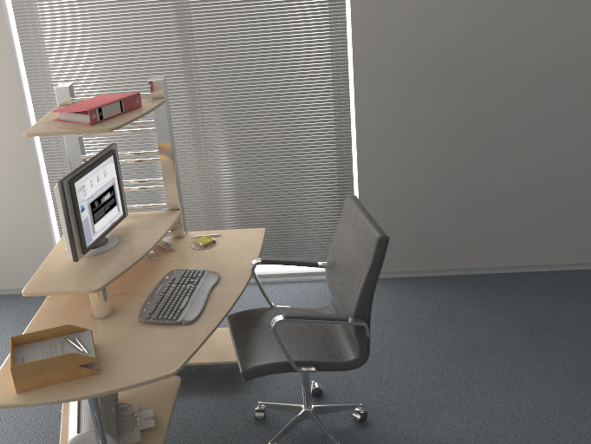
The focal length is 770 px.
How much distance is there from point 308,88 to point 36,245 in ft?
6.74

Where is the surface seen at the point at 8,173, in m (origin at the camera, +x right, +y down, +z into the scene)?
(-1.82, -0.31, 4.78)

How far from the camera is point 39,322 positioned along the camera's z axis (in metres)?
3.26

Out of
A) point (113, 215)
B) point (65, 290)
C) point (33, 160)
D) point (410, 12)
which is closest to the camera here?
point (65, 290)

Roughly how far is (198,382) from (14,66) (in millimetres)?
2181

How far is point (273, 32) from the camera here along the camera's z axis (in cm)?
446

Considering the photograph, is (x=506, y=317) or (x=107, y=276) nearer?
(x=107, y=276)

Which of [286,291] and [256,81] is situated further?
[286,291]

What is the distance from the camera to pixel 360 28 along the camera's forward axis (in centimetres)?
437

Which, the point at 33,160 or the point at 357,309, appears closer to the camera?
the point at 357,309

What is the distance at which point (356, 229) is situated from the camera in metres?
3.31

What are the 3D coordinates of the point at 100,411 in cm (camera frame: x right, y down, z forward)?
(-74, 72, 290)

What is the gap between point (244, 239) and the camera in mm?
3894

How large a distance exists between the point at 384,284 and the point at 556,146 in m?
1.31

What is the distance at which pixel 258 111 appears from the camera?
4.65m

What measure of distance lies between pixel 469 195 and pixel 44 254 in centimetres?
275

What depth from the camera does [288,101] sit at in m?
4.62

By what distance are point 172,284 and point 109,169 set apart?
615 millimetres

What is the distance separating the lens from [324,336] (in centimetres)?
345

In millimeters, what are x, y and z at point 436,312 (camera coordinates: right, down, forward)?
(818, 527, 4538)

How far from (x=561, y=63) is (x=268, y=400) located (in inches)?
97.9

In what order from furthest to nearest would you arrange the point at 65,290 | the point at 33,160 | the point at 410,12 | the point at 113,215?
the point at 33,160
the point at 410,12
the point at 113,215
the point at 65,290

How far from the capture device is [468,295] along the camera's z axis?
4.70 metres
